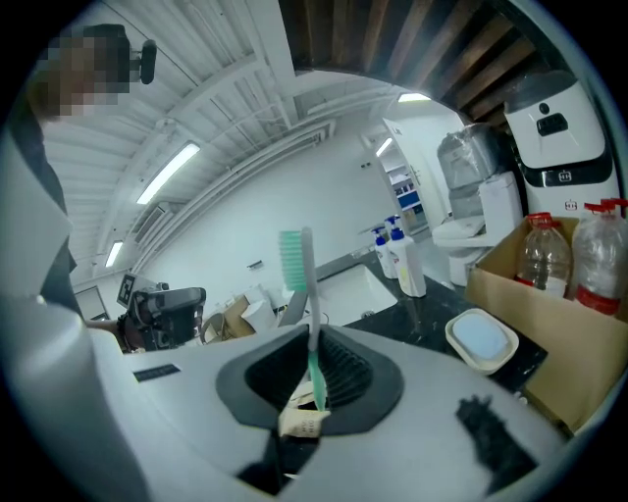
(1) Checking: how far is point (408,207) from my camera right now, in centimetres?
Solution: 433.9 centimetres
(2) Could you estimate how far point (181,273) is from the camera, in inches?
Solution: 107.1 inches
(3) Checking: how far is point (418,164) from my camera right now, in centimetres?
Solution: 202.0 centimetres
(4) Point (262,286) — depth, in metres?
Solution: 2.642 metres
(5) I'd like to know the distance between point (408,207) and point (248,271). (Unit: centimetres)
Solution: 504.2 centimetres
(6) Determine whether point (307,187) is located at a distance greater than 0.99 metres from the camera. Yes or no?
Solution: yes
